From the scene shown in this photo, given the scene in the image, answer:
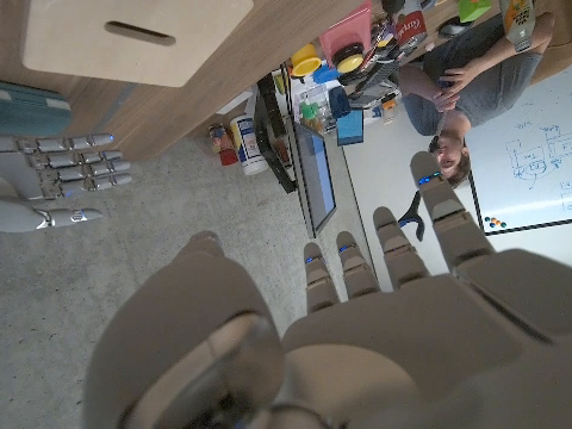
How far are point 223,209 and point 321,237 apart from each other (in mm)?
848

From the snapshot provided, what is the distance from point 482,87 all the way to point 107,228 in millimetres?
1499

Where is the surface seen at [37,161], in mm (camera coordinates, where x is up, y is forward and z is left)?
(67, 384, 346)

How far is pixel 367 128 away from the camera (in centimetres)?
228.7

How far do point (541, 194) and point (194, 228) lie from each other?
75.54 inches

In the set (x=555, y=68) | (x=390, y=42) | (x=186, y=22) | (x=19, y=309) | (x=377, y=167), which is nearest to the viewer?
(x=186, y=22)

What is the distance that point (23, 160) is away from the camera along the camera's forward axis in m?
0.37

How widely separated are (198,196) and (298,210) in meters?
0.73

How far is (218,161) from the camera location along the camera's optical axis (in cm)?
125.3

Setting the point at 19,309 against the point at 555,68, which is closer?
the point at 19,309

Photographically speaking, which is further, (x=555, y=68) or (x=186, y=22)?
(x=555, y=68)

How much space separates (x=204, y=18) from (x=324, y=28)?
1.195 feet

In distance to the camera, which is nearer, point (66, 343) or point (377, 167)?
point (66, 343)

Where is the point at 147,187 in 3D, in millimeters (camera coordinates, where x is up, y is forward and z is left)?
(86, 965, 495)

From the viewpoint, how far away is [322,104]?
1.22 meters

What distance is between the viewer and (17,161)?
14.42 inches

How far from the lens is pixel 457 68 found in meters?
1.11

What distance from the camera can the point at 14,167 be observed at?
1.193 ft

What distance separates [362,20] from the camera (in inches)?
23.63

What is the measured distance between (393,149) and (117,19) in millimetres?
2260

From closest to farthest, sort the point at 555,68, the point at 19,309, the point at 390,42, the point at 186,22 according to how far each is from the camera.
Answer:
the point at 186,22
the point at 19,309
the point at 390,42
the point at 555,68

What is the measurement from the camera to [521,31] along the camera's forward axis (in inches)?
29.20

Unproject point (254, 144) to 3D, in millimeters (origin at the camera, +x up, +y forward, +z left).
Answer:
(260, 1099, 128)
